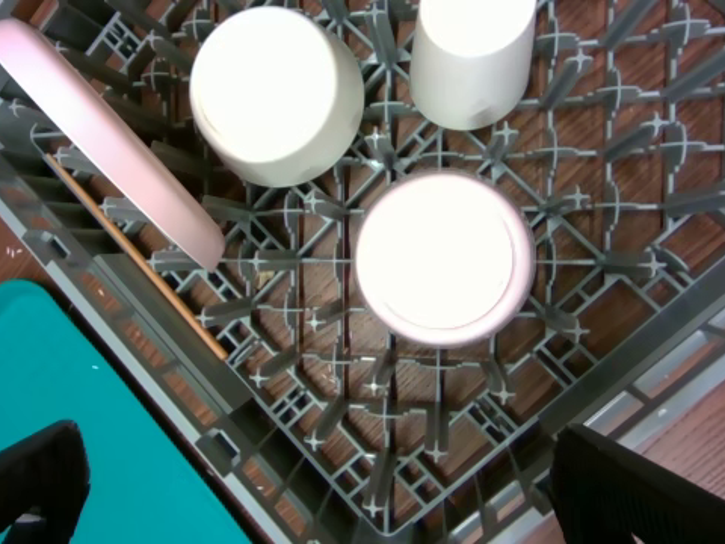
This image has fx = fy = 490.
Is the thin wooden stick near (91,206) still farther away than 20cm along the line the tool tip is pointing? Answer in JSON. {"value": true}
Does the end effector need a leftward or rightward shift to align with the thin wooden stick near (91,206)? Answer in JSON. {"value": "left"}
